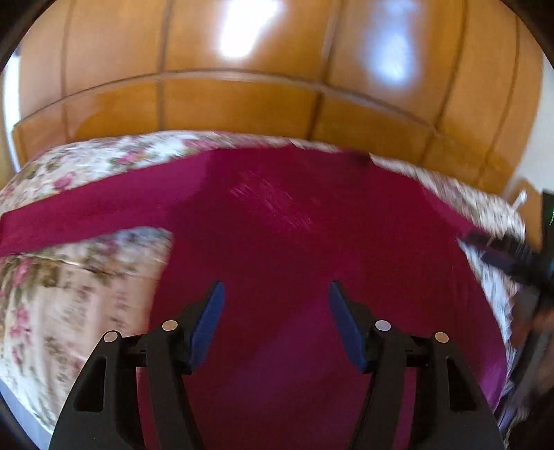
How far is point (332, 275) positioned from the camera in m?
0.203

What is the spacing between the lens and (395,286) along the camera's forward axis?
0.207 m

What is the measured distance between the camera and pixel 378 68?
0.382 m

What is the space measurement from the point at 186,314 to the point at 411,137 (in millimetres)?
711

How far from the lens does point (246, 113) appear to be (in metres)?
0.480

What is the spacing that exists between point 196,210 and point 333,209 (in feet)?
0.558

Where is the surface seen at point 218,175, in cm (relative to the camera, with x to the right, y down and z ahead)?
(-8.0, -7.7, 27.8)

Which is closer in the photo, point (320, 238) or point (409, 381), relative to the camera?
point (409, 381)

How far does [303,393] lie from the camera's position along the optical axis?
12.4cm

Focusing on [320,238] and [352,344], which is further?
[320,238]

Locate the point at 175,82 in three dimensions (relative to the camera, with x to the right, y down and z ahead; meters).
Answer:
(-0.257, -0.376, 0.397)

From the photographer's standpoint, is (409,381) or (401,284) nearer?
(409,381)

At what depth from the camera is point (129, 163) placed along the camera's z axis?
302 mm

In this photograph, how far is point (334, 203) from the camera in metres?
0.281

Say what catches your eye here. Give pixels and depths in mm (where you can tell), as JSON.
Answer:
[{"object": "floral bedspread", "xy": [69, 294]}, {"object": "glossy wooden wardrobe", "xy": [242, 69], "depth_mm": 398}]

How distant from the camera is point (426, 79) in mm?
376

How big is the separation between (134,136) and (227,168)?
0.323 m

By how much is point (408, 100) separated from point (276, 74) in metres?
0.374
